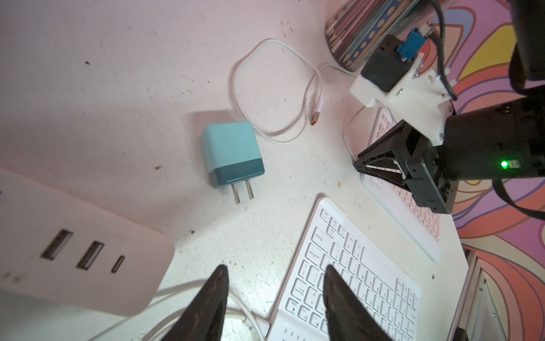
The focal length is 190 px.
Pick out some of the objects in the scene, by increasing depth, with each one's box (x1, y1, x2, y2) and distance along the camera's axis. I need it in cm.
1. teal wall charger: [201, 121, 265, 204], 14.6 cm
2. white USB cable: [88, 280, 270, 341], 16.0 cm
3. white keyboard: [267, 197, 421, 341], 25.7 cm
4. white keyboard: [360, 108, 441, 262], 33.7 cm

